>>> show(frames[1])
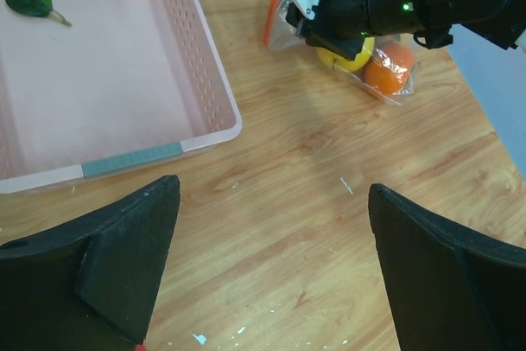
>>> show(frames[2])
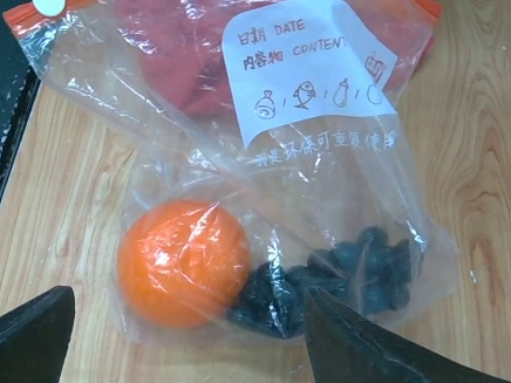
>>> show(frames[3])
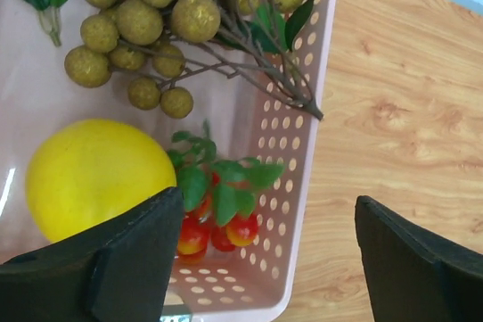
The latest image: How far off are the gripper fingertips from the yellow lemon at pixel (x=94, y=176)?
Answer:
roughly 9.8 centimetres
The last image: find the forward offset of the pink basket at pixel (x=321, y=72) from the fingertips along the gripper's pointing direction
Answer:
roughly 11.1 centimetres
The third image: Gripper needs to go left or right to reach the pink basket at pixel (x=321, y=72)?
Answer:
right
